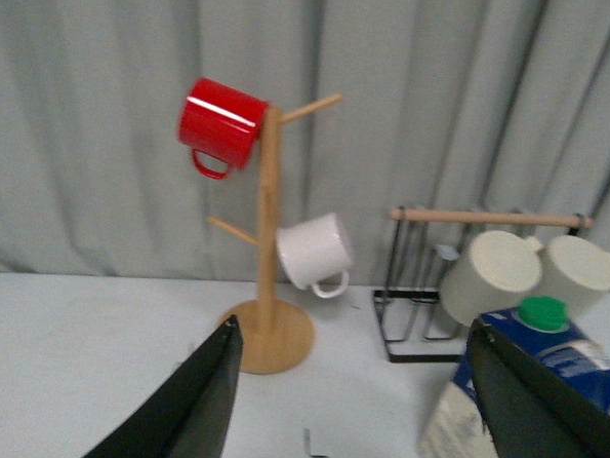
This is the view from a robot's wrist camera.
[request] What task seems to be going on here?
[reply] Probably hanging or removing mugs on a rack
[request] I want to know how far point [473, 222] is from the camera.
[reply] 46.4cm
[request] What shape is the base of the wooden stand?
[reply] The base is a flat, round disc.
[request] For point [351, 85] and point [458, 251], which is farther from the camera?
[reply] point [458, 251]
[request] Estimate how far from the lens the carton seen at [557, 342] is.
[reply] 26.1cm
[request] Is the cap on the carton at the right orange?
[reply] No, the cap on that carton is green.
